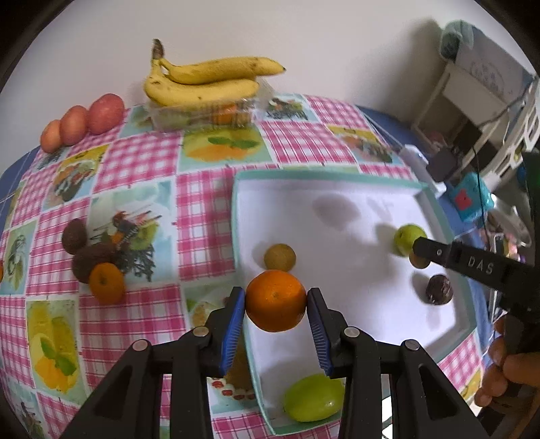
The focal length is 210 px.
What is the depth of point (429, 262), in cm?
16.2
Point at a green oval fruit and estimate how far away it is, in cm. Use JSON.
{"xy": [314, 398], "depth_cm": 11.0}
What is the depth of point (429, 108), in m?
0.39
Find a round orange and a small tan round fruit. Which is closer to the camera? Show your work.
Round orange: at (276, 299), depth ≈ 10.9 cm
Small tan round fruit: at (280, 256), depth ≈ 16.7 cm
Comparison: 10.9 < 16.7
Answer: round orange
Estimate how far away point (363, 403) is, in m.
0.04
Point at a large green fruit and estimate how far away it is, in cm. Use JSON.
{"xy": [407, 233], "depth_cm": 19.3}
